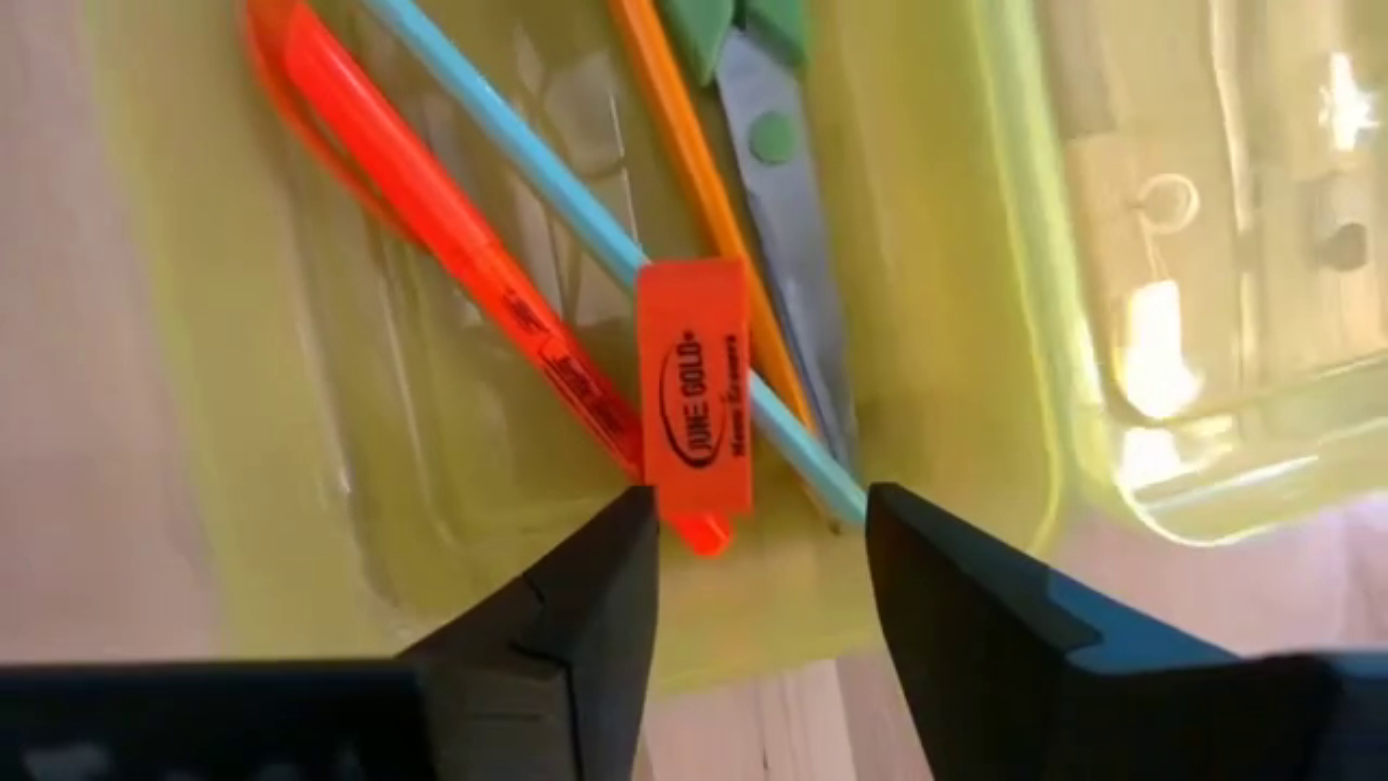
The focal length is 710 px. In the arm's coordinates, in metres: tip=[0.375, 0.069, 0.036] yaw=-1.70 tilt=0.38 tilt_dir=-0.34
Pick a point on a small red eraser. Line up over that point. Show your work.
Small red eraser: at (695, 408)
Where the gripper would land: (741, 482)
Error right in the image: about -0.012 m
Error up in the image: about 0.016 m
Image right, in the arm's axes = (cos(yaw), sin(yaw)) = (cos(-1.70), sin(-1.70)) = (-0.129, -0.992)
Image up, in the arm's axes = (-sin(yaw), cos(yaw)) = (0.992, -0.129)
Move = error right * image right + error up * image up = -0.012 * (-0.129, -0.992) + 0.016 * (0.992, -0.129) = (0.017, 0.010) m
Goal = tip + move = (0.375, 0.069) + (0.017, 0.010) = (0.392, 0.079) m
Length of the move = sqrt(0.017^2 + 0.010^2) = 0.01972 m
Lined up before the move (within 0.02 m)? 0.01972 < 0.02, so yes
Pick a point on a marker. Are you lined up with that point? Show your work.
Marker: at (413, 196)
Where the gripper would land: (741, 482)
Error right in the image: about -0.064 m
Error up in the image: about 0.054 m
Image right, in the arm's axes = (cos(yaw), sin(yaw)) = (cos(-1.70), sin(-1.70)) = (-0.129, -0.992)
Image up, in the arm's axes = (-sin(yaw), cos(yaw)) = (0.992, -0.129)
Move = error right * image right + error up * image up = -0.064 * (-0.129, -0.992) + 0.054 * (0.992, -0.129) = (0.062, 0.057) m
Goal = tip + move = (0.375, 0.069) + (0.062, 0.057) = (0.437, 0.126) m
Length of the move = sqrt(0.062^2 + 0.057^2) = 0.084 m
Lined up (within 0.02 m)? 0.084 >= 0.02, so no
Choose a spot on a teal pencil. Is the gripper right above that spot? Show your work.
Teal pencil: at (521, 131)
Where the gripper would land: (741, 482)
Error right in the image: about -0.045 m
Error up in the image: about 0.069 m
Image right, in the arm's axes = (cos(yaw), sin(yaw)) = (cos(-1.70), sin(-1.70)) = (-0.129, -0.992)
Image up, in the arm's axes = (-sin(yaw), cos(yaw)) = (0.992, -0.129)
Move = error right * image right + error up * image up = -0.045 * (-0.129, -0.992) + 0.069 * (0.992, -0.129) = (0.074, 0.036) m
Goal = tip + move = (0.375, 0.069) + (0.074, 0.036) = (0.449, 0.105) m
Length of the move = sqrt(0.074^2 + 0.036^2) = 0.082 m
Lined up (within 0.02 m)? 0.082 >= 0.02, so no
